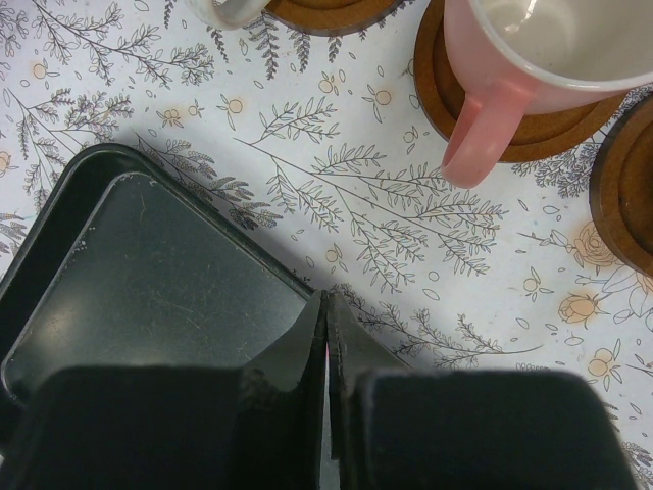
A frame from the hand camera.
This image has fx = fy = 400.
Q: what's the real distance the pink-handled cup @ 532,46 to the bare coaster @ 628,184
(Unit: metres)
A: ~0.087 metres
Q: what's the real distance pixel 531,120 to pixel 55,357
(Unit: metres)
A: ~0.348 metres
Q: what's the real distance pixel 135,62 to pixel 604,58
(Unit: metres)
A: ~0.251 metres
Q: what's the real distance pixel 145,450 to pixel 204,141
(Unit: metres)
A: ~0.240 metres
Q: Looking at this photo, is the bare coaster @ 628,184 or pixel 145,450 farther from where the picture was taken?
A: the bare coaster @ 628,184
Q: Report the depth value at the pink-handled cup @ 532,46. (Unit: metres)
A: ~0.202 metres
